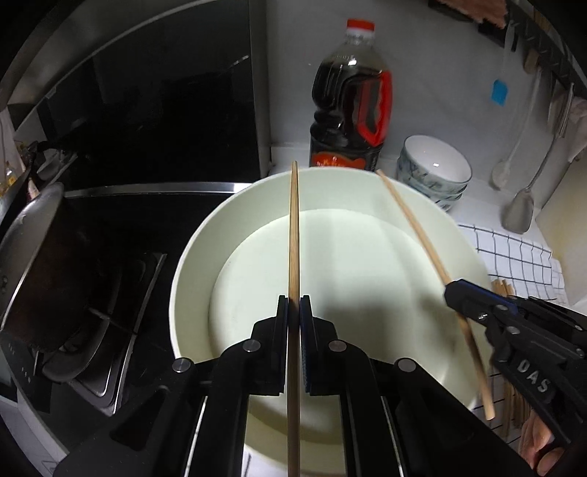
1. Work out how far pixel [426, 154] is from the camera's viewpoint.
28.5 centimetres
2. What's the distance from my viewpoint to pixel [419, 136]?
28.7 centimetres
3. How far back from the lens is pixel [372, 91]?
19.4 centimetres
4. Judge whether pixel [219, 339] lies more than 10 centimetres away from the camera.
Yep
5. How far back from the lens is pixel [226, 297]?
21.1 centimetres
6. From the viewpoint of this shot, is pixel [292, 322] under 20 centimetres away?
Yep
